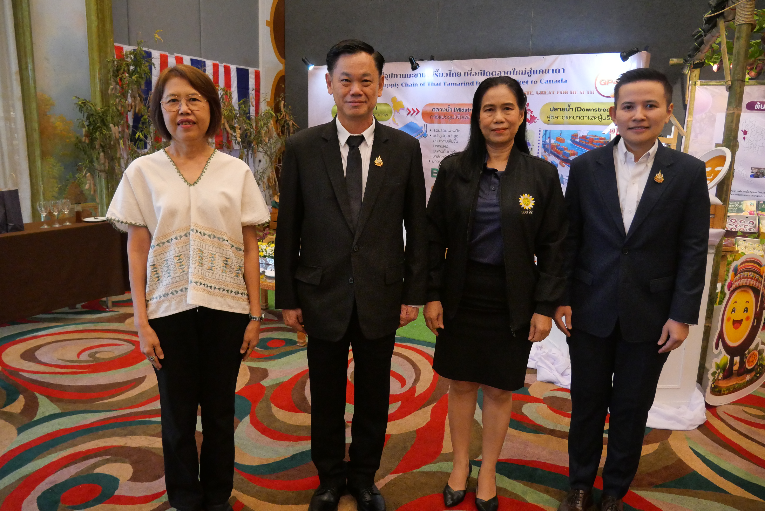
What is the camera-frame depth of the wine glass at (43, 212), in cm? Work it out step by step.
Edges: (43, 201), (43, 228)
True size across the view ≈ 20.7 cm
Apparent size = 228 - 201 = 27 px
Focal length ≈ 510 px
Depth = focal length * true size / apparent size = 510 * 20.7 / 27 = 391.0 cm
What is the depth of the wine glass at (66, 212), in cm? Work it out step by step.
Edges: (66, 198), (66, 225)
True size across the view ≈ 21.6 cm
Apparent size = 225 - 198 = 27 px
Depth = focal length * true size / apparent size = 510 * 21.6 / 27 = 408.0 cm
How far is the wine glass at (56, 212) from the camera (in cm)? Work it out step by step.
Edges: (55, 200), (55, 227)
True size across the view ≈ 21.3 cm
Apparent size = 227 - 200 = 27 px
Depth = focal length * true size / apparent size = 510 * 21.3 / 27 = 402.3 cm
